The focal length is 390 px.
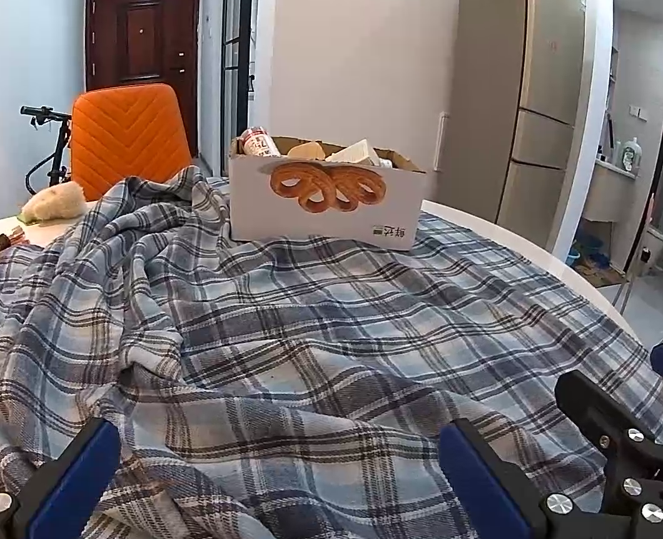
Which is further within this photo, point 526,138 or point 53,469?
point 526,138

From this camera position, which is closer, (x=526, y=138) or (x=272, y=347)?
(x=272, y=347)

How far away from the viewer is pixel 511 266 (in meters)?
0.450

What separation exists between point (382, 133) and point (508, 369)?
1.743 m

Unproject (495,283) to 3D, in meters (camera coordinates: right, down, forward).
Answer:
(0.172, 0.011, 0.377)

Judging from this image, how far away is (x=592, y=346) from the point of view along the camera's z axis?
313mm

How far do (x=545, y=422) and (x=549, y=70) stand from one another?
1797 millimetres

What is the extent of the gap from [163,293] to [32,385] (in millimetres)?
154

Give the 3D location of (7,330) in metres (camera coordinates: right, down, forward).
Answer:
(-0.238, 0.039, 0.208)

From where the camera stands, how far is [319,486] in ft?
0.527

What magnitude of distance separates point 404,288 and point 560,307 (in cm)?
18.8

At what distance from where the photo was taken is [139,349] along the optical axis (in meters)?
0.209

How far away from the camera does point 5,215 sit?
4.159 ft

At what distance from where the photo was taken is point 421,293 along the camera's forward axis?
0.358 m

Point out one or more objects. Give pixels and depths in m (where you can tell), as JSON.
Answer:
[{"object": "blue plaid cloth", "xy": [279, 337]}, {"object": "white cardboard box", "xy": [323, 205], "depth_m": 0.401}, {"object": "orange chair", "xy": [130, 136], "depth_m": 1.046}]

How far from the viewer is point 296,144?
490 millimetres

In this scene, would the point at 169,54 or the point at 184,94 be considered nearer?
the point at 169,54

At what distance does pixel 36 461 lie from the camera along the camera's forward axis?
0.124m
